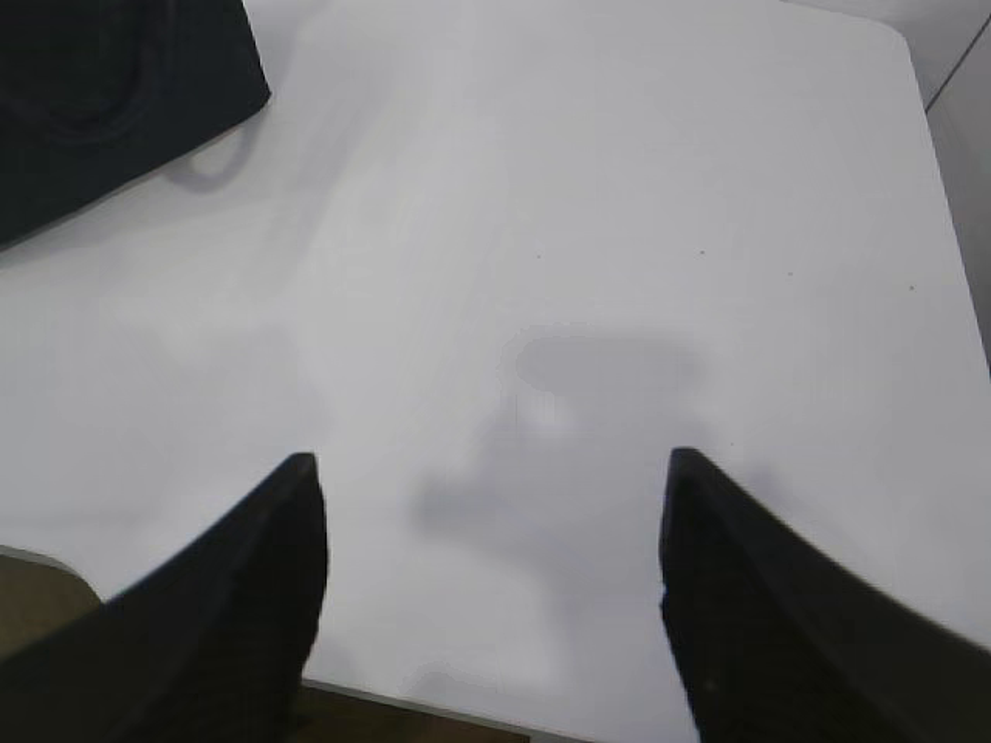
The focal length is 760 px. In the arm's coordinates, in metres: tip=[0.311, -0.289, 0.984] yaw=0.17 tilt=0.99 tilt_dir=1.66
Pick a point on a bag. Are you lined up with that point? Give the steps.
Bag: pixel (116, 85)
Spot straight below the gripper: (411, 699)
Error right in the image: about -0.154 m
Error up in the image: about 0.254 m
Image right, in the arm's axes = (cos(yaw), sin(yaw)) = (cos(0.17), sin(0.17)) = (0.986, 0.169)
Image up, in the arm's axes = (-sin(yaw), cos(yaw)) = (-0.169, 0.986)
Move = error right * image right + error up * image up = -0.154 * (0.986, 0.169) + 0.254 * (-0.169, 0.986) = (-0.195, 0.224) m
Goal = tip + move = (0.311, -0.289) + (-0.195, 0.224) = (0.116, -0.065) m
Length of the move = sqrt((-0.195)^2 + 0.224^2) = 0.297 m
Lined up (within 0.02 m)? 0.297 >= 0.02, so no
